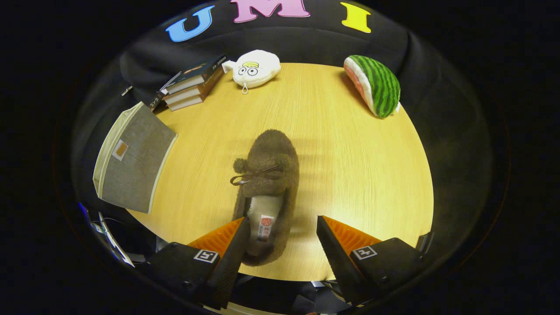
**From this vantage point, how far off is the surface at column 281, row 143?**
That's 0.215 m.

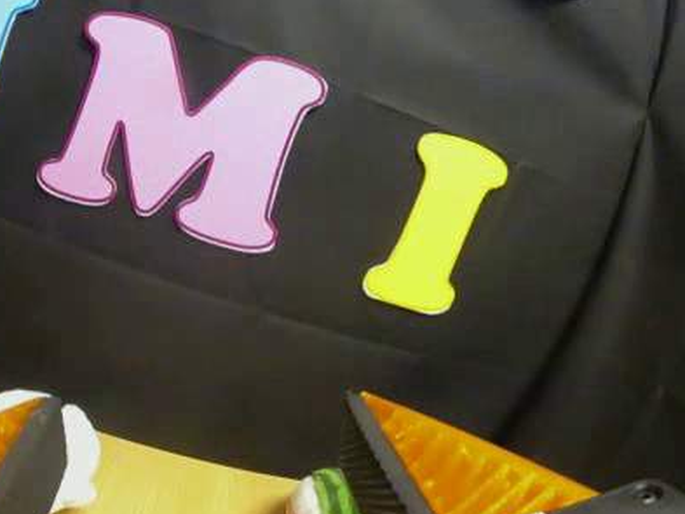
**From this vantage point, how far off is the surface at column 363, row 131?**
That's 0.828 m.

